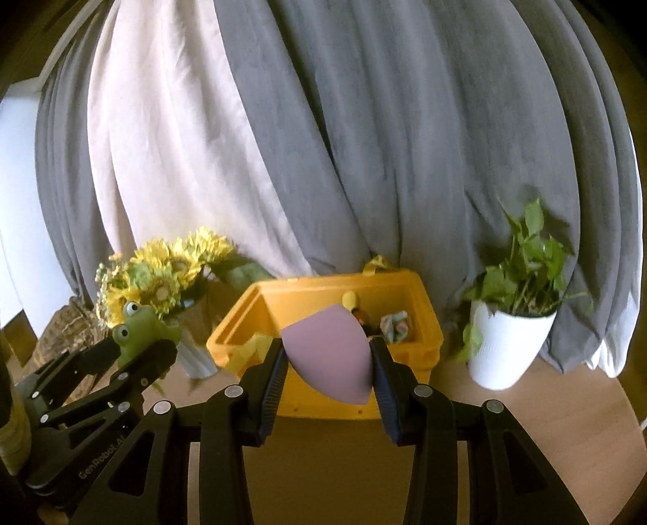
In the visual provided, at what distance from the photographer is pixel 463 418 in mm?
62

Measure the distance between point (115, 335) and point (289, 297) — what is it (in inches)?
13.31

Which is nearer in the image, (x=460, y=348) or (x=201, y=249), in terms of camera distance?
(x=201, y=249)

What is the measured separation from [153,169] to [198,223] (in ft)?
0.518

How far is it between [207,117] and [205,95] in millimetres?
55

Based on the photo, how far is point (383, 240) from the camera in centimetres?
41.3

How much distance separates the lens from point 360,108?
0.301 m

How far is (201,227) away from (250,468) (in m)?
0.412

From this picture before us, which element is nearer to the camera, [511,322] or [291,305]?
[511,322]

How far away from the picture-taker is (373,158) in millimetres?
342

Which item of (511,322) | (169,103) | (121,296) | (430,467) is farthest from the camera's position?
(169,103)

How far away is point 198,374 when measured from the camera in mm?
415

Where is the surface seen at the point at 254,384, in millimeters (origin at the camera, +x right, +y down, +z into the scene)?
(-26, 38, 80)

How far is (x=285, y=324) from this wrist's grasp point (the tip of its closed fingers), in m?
0.349

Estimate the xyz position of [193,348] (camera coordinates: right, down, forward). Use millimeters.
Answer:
(-235, 122, 381)

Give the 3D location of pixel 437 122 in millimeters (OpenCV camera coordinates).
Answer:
(142, -201, 253)

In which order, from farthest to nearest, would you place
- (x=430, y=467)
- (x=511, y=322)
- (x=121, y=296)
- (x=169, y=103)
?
(x=169, y=103) → (x=121, y=296) → (x=511, y=322) → (x=430, y=467)

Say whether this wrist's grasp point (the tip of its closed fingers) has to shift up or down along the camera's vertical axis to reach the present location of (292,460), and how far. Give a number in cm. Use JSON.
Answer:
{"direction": "down", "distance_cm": 20.4}

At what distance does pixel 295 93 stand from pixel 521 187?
35.3cm

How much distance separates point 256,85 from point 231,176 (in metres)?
0.168

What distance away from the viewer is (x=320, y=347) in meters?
0.106

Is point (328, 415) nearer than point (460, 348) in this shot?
Yes

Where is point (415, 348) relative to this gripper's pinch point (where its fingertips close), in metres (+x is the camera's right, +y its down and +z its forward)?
(0.090, 0.036, 0.112)

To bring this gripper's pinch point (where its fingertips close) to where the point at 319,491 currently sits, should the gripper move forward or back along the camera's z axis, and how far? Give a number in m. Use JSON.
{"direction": "forward", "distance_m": 0.090}

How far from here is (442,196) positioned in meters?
0.304

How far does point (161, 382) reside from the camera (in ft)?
1.345

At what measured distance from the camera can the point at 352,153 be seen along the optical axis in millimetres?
335
